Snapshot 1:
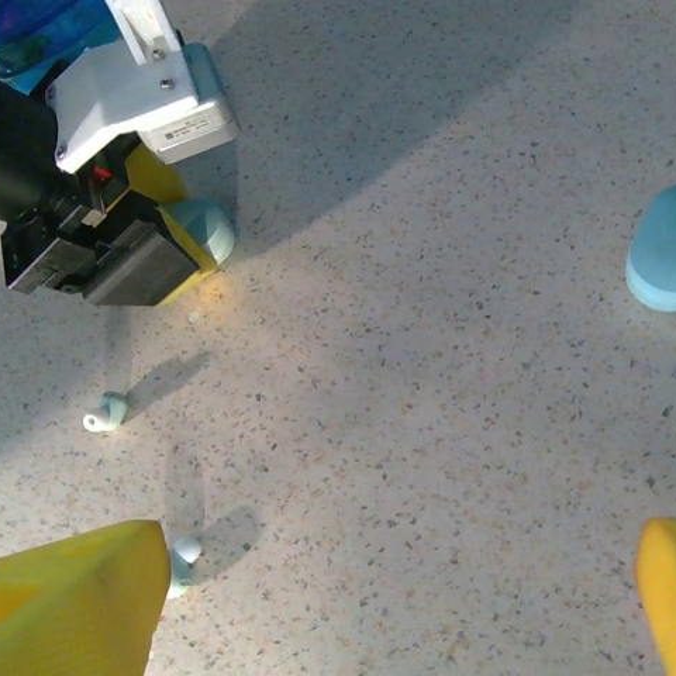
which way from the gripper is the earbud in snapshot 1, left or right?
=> left
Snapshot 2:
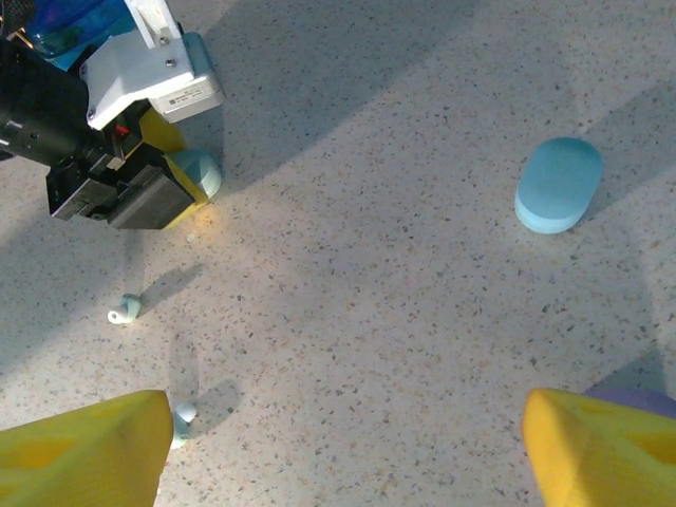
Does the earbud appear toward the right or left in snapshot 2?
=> left
